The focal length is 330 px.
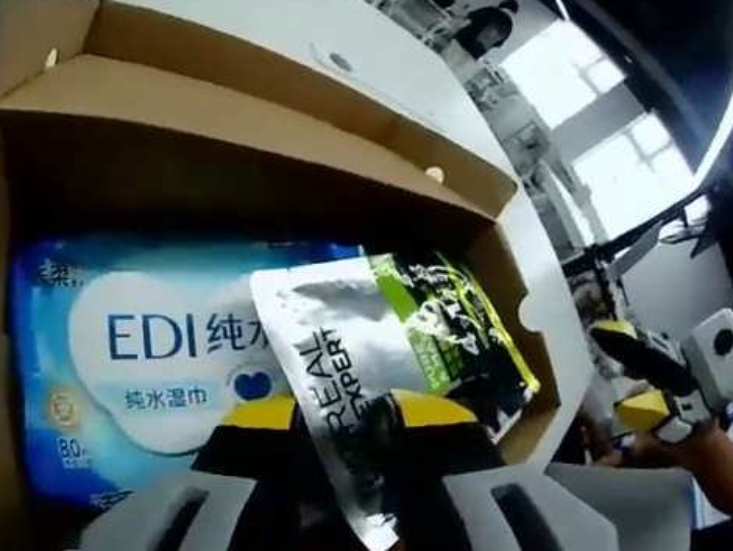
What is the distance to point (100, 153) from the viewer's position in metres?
0.071

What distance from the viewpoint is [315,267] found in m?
0.144

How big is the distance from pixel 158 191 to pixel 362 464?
0.125 metres

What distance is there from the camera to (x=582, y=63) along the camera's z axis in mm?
3694

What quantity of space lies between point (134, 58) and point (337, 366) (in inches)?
9.01

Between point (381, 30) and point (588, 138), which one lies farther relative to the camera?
point (588, 138)

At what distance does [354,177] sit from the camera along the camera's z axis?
0.444 feet

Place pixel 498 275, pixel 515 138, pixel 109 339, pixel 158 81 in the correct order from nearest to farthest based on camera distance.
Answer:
pixel 109 339 → pixel 158 81 → pixel 498 275 → pixel 515 138

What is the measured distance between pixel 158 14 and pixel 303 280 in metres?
0.202

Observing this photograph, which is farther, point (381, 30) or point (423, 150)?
point (381, 30)

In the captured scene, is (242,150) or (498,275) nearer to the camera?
(242,150)

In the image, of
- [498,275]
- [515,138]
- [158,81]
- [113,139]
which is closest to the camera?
[113,139]

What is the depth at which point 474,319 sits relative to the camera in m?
0.194

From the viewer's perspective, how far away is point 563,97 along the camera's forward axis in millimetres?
4029

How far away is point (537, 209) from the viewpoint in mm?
2270

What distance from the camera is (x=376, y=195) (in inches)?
6.06

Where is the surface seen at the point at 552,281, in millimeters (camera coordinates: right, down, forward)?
(420, 21, 660)

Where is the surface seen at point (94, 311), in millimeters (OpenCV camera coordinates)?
(-102, 16, 93)

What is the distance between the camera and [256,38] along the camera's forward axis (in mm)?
286

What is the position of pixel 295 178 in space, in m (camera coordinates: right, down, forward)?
(-0.028, -0.038, 0.123)

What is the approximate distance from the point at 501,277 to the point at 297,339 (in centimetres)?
17.0

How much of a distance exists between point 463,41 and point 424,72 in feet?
9.889

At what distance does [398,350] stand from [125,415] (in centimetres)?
11.7
